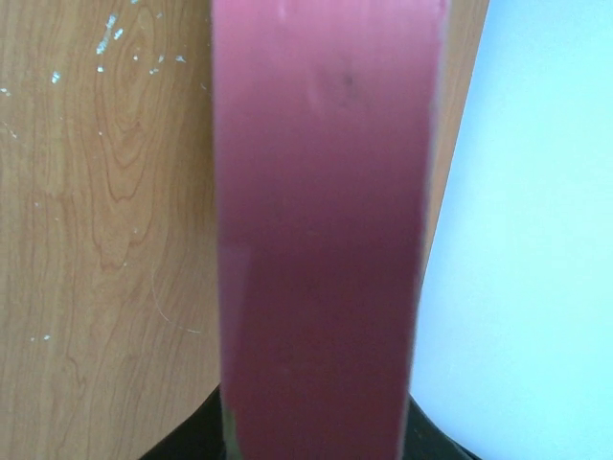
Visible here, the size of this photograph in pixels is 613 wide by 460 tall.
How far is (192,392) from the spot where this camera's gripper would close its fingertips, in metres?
0.373

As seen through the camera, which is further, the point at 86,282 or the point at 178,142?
the point at 178,142

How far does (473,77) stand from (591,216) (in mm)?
330

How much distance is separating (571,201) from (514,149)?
128 millimetres

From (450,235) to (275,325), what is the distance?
2.402 feet

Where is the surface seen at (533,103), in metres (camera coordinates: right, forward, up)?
(0.391, 0.636, 0.213)

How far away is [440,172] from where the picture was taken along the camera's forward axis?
67.7 cm

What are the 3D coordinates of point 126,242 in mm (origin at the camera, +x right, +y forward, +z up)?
(-159, 330, -13)

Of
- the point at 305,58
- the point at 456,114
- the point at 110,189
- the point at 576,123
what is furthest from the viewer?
the point at 456,114

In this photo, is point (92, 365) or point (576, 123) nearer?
point (92, 365)

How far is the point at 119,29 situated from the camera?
0.290 metres

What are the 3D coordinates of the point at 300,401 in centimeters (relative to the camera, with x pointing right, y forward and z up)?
(-0.1, 5.9, -2.7)

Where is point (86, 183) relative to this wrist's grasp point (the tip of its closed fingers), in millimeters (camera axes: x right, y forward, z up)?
(-178, 203, 68)

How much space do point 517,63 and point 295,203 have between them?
76.9 cm

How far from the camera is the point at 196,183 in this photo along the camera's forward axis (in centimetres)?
36.3

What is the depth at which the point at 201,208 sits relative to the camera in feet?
1.219

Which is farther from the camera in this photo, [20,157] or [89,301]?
[89,301]

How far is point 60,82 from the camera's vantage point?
27.2 centimetres

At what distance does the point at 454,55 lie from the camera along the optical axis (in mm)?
624

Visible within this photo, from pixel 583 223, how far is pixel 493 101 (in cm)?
26.7

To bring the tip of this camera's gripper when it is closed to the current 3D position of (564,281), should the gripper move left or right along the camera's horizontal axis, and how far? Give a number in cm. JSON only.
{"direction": "right", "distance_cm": 40.8}

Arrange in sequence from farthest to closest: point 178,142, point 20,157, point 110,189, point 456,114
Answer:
1. point 456,114
2. point 178,142
3. point 110,189
4. point 20,157

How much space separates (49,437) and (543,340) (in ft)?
2.203

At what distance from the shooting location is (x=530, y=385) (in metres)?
0.613

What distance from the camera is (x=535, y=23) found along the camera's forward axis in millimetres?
642

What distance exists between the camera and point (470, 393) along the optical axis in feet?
2.234

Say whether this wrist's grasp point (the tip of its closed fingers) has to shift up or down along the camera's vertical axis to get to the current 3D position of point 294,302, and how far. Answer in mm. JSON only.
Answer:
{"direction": "up", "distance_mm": 21}
